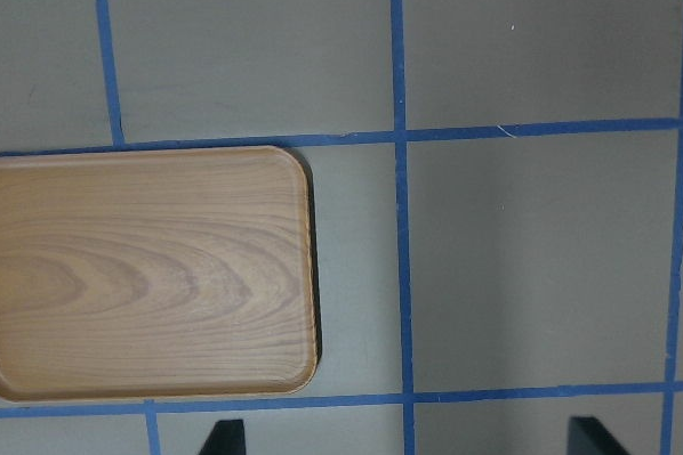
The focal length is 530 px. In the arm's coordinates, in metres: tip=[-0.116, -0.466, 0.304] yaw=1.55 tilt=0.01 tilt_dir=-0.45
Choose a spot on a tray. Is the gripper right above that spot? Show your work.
Tray: at (154, 270)
Going straight down, the gripper lands at: (379, 264)
Offset right in the image ≈ -0.201 m
Offset up in the image ≈ -0.001 m
Image right, in the arm's axes = (cos(yaw), sin(yaw)) = (cos(1.55), sin(1.55)) = (0.021, 1.000)
Image up, in the arm's axes = (-sin(yaw), cos(yaw)) = (-1.000, 0.021)
Move = offset right · image right + offset up · image up = -0.201 · (0.021, 1.000) + (-0.001) · (-1.000, 0.021) = (-0.003, -0.201) m
Target = tip + move = (-0.116, -0.466) + (-0.003, -0.201) = (-0.119, -0.667) m
Length of the move = √((-0.003)² + (-0.201)²) = 0.201 m
Lined up (within 0.02 m)? 0.201 ≥ 0.02, so no
